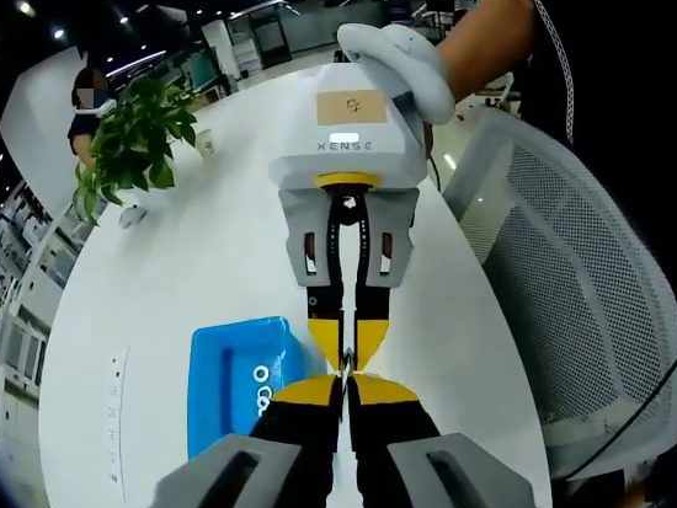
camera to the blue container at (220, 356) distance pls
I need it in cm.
roughly 28.0 cm
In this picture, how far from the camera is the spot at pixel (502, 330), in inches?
roughly 9.2 in
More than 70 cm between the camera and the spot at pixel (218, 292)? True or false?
false
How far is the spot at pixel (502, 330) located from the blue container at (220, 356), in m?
roughly 0.331 m
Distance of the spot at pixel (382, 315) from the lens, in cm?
roughly 15.9 cm
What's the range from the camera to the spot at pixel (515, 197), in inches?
roughly 10.9 in
